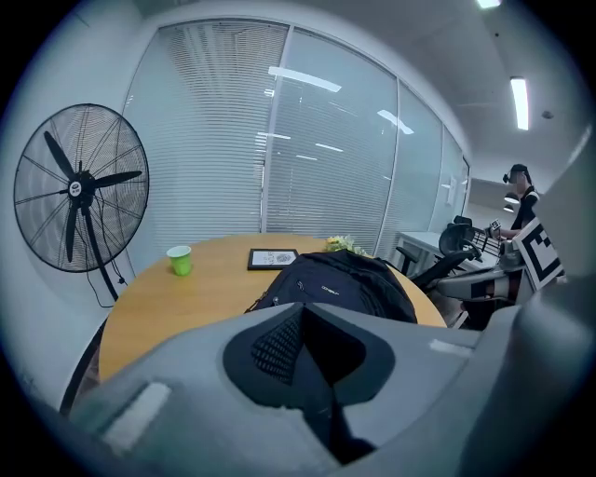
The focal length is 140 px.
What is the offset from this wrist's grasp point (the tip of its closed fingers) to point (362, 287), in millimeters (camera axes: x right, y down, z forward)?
(165, 87, 247)

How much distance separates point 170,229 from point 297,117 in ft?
3.555

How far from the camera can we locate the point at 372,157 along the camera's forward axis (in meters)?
0.996

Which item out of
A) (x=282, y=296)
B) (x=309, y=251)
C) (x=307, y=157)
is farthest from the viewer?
(x=307, y=157)

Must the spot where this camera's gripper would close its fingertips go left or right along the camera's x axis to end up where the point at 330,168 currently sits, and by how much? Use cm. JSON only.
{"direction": "right", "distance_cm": 20.4}

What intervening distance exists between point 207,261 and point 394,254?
1802 mm

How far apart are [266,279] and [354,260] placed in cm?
28.0

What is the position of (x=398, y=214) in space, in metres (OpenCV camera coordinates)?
(1.028, -0.231, 1.294)

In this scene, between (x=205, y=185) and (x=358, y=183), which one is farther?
(x=358, y=183)

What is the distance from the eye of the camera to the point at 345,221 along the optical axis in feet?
3.667

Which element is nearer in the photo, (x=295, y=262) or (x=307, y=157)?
(x=295, y=262)

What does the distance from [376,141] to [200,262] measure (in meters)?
1.434

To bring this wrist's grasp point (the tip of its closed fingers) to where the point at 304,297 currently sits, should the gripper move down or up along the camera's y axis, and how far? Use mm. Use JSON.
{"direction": "down", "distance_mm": 89}

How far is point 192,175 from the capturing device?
2.198 feet

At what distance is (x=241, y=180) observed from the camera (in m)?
0.780

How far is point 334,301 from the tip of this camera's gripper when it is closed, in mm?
246

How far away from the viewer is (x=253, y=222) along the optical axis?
0.888 metres

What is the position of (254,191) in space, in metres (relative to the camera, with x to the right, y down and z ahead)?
(-0.282, -0.282, 0.828)

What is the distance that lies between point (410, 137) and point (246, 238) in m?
1.771

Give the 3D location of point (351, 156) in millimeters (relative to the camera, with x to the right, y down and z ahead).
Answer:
(387, -609, 941)

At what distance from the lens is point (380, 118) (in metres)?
0.893

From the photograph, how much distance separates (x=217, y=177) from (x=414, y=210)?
1947 mm

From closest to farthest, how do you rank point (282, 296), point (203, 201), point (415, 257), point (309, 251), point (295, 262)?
point (282, 296) < point (295, 262) < point (309, 251) < point (203, 201) < point (415, 257)

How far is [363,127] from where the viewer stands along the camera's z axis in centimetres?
88.5

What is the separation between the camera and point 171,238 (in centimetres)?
72.9

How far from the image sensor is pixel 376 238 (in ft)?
4.269

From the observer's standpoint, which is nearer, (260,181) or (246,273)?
(246,273)
